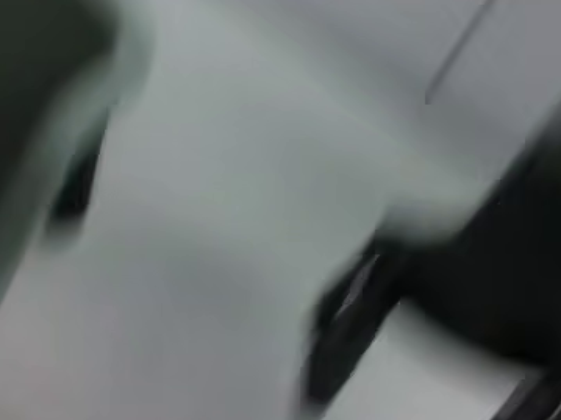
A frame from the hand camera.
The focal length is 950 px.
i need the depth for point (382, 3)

81.1 centimetres

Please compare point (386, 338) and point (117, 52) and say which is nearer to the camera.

point (117, 52)

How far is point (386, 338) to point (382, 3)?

31.0 centimetres

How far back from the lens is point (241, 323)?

56.6 centimetres

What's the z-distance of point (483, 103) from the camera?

84.1 centimetres

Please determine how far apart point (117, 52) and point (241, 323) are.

30.2 centimetres

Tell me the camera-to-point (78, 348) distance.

47.5 centimetres

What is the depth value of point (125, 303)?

52.1 centimetres

